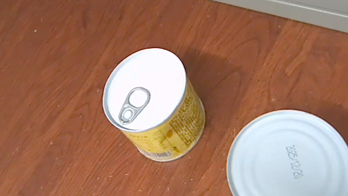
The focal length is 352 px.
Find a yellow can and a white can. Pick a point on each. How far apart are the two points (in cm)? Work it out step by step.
Yellow can: pixel (153, 105), depth: about 28.4 cm
White can: pixel (289, 168), depth: about 22.2 cm
Offset in the image plane: about 9.6 cm
Depth offset = 28.4 - 22.2 = 6.2 cm
Total distance = sqrt(offset in the image plane^2 + depth offset^2) = sqrt(9.6^2 + 6.2^2) = 11.4 cm
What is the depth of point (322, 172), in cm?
21.3
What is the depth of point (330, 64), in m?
0.308
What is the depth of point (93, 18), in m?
0.458
